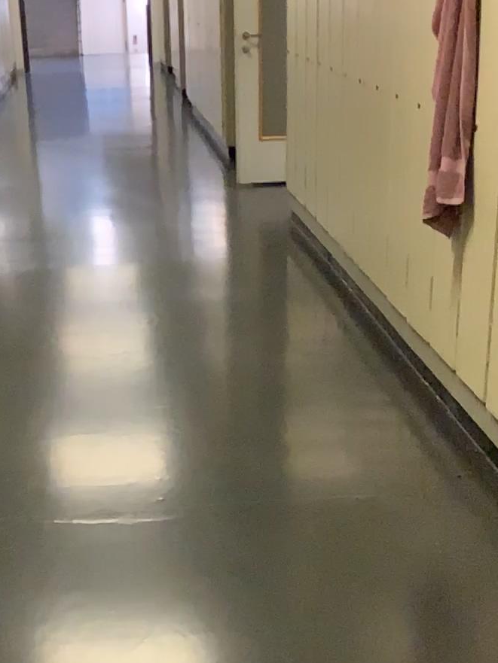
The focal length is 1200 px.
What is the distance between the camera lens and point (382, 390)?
438 cm

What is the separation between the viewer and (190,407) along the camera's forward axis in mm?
4248

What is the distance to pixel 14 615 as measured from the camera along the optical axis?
112 inches

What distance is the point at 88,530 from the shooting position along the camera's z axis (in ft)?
10.8

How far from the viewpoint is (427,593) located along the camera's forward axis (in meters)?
2.92

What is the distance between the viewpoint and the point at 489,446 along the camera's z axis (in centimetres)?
371

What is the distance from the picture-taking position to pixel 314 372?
15.0 ft

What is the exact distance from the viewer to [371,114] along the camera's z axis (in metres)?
4.94
